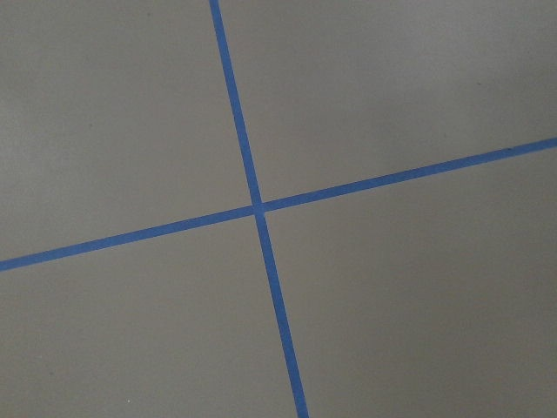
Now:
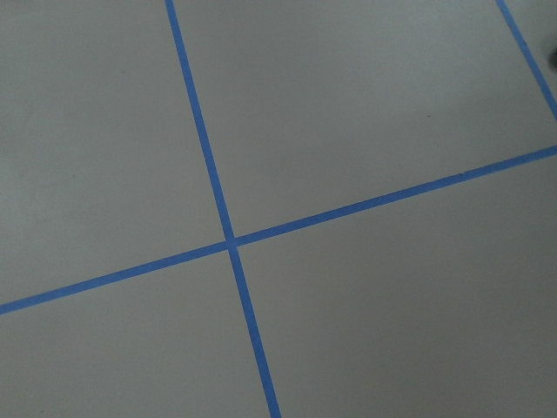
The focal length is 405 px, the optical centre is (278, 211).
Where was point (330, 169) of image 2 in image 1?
[369, 135]
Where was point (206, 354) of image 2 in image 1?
[227, 324]
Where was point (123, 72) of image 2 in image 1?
[147, 15]
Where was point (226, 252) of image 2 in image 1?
[253, 217]
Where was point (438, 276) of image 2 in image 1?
[478, 256]
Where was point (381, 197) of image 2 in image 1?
[423, 168]
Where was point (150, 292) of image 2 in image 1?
[169, 254]
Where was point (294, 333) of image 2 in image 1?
[321, 307]
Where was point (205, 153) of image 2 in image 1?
[234, 109]
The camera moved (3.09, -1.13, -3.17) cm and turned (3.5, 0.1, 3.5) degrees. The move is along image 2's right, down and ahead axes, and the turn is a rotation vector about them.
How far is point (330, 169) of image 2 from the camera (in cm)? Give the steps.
Match in image 1: (369, 135)
Lens distortion: small
Corrected for the turn = (369, 135) rotated by (-3.5, -0.1, -3.5) degrees = (363, 155)
Parallax in x = 363 - 330 = 33 px
Pixels from centre = 363 - 278 = 85 px
Depth = (focal length * move right - pixels from centre * move ahead) / parallax = (405 * 3.09 - 85 * (-3.17)) / 33 = (1251.45 - (-269.45)) / 33 = 1520.9 / 33 = 46.1 cm
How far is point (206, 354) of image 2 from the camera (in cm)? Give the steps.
Match in image 1: (227, 324)
Lens distortion: small
Corrected for the turn = (227, 324) rotated by (-3.5, -0.1, -3.5) degrees = (233, 354)
Parallax in x = 233 - 206 = 27 px
Pixels from centre = 233 - 278 = -45 px
Depth = (focal length * move right - pixels from centre * move ahead) / parallax = (405 * 3.09 - (-45) * (-3.17)) / 27 = (1251.45 - 142.65) / 27 = 1108.8 / 27 = 41.1 cm
